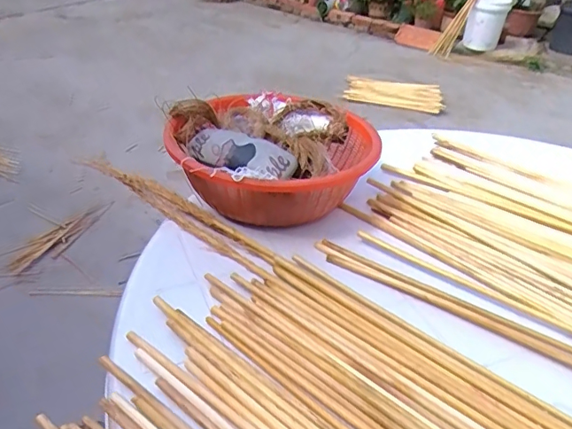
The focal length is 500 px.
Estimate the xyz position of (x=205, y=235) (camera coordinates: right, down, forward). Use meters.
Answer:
(-0.094, 0.025, 0.592)

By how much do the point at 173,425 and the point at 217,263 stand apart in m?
0.20

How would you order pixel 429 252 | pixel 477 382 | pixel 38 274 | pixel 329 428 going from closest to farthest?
1. pixel 329 428
2. pixel 477 382
3. pixel 429 252
4. pixel 38 274

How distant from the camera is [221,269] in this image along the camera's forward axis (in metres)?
0.55

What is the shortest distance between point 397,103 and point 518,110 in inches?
22.46

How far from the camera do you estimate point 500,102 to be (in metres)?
2.43

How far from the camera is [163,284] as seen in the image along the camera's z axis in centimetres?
52.5

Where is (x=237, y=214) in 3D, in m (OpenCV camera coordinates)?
(-0.058, -0.001, 0.602)

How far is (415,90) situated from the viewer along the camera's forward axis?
247.5 cm

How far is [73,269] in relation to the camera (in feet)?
5.22

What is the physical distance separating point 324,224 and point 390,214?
0.291ft

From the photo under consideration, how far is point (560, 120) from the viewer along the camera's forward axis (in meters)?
2.26

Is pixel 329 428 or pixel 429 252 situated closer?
pixel 329 428

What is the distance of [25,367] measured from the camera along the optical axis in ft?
4.03

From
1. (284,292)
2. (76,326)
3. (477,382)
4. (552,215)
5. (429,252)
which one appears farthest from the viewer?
(76,326)

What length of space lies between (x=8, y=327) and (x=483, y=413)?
126.7cm

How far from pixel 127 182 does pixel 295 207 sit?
0.23 m

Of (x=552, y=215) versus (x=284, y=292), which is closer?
(x=284, y=292)

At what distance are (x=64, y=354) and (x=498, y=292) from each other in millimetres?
1124

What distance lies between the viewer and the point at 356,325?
0.48m

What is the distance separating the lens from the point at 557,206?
68.4cm

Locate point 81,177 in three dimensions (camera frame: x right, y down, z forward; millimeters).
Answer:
(-786, -141, 1934)
